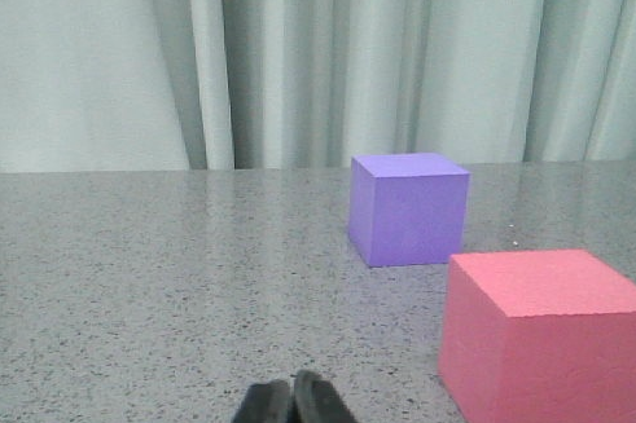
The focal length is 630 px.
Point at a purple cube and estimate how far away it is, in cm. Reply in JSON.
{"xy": [408, 206], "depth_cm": 39.4}
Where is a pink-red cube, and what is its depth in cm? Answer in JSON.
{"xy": [551, 347], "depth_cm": 22.3}
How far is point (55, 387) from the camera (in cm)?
28.0
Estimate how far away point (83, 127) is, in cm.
61.2
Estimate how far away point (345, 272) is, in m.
0.399
